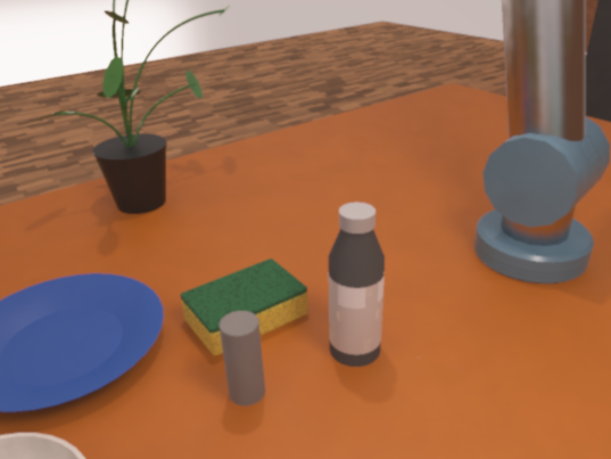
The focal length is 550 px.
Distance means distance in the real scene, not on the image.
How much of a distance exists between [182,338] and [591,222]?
21.17 inches

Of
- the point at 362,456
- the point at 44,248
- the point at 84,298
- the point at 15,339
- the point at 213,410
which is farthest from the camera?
the point at 44,248

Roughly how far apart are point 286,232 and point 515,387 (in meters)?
0.348

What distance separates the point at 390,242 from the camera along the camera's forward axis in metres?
0.687

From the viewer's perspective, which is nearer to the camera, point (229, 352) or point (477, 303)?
point (229, 352)

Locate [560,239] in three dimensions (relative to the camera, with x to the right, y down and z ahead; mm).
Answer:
(281, 11, 601)

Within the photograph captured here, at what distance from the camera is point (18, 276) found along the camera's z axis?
2.124 ft

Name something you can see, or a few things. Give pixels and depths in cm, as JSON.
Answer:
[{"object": "plate", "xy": [52, 342], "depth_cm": 53.6}, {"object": "sponge", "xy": [245, 293], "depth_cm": 54.5}, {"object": "bottle", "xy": [355, 287], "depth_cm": 45.4}, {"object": "cylinder", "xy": [242, 357], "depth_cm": 43.5}]

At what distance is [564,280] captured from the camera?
0.595 meters

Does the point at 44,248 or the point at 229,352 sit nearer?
the point at 229,352

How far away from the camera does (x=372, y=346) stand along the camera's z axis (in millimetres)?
492

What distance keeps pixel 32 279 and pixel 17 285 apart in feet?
0.054

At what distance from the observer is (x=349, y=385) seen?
1.571 ft

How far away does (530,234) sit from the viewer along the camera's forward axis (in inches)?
23.58

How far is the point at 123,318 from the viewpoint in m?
0.562

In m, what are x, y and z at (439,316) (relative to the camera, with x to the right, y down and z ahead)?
(0.137, 0.089, 0.557)

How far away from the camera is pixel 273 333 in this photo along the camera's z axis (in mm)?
543

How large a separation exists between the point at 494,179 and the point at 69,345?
46.6 cm
